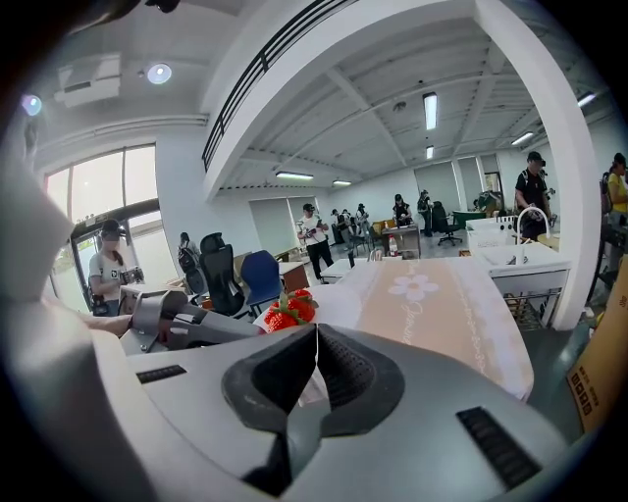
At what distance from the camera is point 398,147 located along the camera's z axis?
3350mm

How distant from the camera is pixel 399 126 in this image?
2.359 meters

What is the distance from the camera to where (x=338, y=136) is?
2.617 m

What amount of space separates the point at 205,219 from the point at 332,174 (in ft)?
12.798

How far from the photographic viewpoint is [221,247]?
4.472 ft

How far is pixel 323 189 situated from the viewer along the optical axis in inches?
225.55

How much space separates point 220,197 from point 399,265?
177.32 inches

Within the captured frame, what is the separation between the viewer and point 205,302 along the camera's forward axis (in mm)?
1290

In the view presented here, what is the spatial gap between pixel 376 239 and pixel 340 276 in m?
3.548

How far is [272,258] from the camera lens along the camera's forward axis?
1660 millimetres

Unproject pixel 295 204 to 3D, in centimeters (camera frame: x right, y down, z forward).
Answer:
(-78.5, -176.9, 533.2)

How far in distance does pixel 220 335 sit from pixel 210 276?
1425mm

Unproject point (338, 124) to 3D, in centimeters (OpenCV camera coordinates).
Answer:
(35.5, -214.9, 201.4)

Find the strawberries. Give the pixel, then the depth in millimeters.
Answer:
[292,304], 161 millimeters

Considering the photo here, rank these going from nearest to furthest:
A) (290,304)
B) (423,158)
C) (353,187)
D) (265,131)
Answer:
1. (290,304)
2. (265,131)
3. (423,158)
4. (353,187)

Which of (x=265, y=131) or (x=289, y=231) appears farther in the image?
(x=289, y=231)

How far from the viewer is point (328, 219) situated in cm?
590.3

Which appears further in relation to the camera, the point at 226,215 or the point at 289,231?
the point at 289,231
